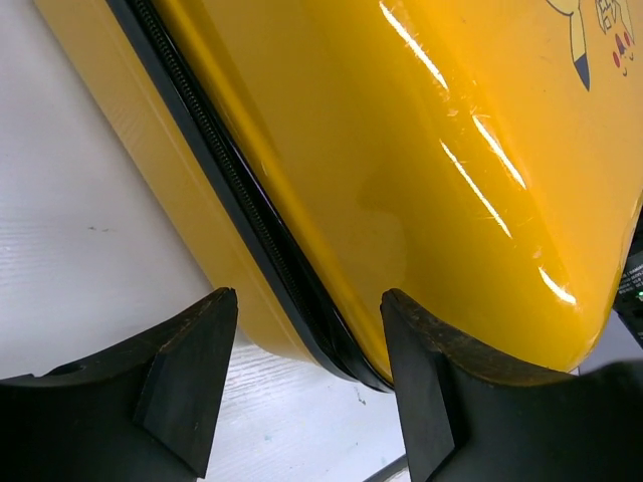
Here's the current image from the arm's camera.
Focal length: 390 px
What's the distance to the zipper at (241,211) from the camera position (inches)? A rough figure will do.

It's about 6 in away.

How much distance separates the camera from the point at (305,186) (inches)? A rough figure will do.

Maybe 6 in.

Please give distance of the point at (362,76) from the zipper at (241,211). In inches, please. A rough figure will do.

3 in

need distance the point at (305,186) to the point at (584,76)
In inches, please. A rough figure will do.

It's about 6 in.

